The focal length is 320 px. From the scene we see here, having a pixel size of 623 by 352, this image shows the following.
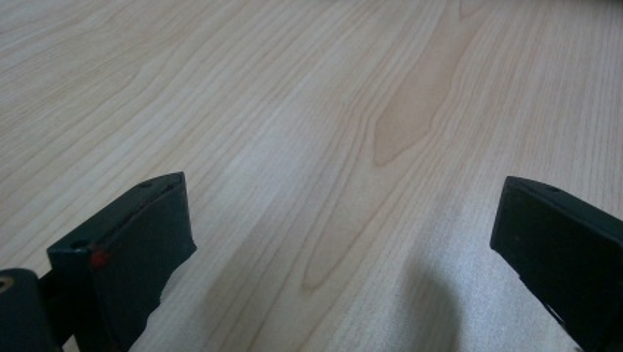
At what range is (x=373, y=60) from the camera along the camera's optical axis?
17.2cm

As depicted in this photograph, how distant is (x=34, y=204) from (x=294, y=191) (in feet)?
0.332

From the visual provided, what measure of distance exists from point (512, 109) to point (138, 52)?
7.74 inches

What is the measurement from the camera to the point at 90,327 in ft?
0.193

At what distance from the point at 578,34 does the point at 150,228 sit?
247mm

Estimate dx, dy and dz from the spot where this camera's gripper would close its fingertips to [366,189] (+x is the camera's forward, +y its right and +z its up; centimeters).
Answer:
(1.5, 1.3, 0.2)

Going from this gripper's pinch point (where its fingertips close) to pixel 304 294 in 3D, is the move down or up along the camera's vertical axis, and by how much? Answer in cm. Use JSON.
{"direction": "down", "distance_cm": 3.2}

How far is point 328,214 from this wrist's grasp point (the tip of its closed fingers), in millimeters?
12

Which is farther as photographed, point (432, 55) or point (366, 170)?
point (432, 55)

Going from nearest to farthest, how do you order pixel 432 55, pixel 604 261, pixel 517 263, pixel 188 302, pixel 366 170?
pixel 604 261 < pixel 517 263 < pixel 188 302 < pixel 366 170 < pixel 432 55

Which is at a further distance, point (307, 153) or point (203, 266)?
point (307, 153)

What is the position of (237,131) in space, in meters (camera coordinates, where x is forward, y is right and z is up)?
(0.144, -0.034, 0.020)

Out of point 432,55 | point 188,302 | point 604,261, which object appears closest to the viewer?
point 604,261

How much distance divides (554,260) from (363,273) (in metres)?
0.056

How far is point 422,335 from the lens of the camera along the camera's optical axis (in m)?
0.100

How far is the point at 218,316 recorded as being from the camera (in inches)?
4.04

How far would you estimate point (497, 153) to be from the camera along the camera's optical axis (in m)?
0.140

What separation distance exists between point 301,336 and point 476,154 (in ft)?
0.341

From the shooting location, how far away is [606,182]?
0.132 metres

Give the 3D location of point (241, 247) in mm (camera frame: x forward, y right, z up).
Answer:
(115, -25, -26)

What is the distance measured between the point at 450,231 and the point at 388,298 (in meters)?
0.036

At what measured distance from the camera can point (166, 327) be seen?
10.1cm

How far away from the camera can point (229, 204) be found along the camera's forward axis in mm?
124

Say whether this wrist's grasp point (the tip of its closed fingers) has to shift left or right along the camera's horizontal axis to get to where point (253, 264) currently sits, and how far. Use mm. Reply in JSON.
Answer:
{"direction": "left", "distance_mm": 30}

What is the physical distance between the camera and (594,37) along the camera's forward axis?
187mm

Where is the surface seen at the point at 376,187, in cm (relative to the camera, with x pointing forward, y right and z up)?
(12.9, 2.6, -0.4)

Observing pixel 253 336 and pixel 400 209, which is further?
pixel 400 209
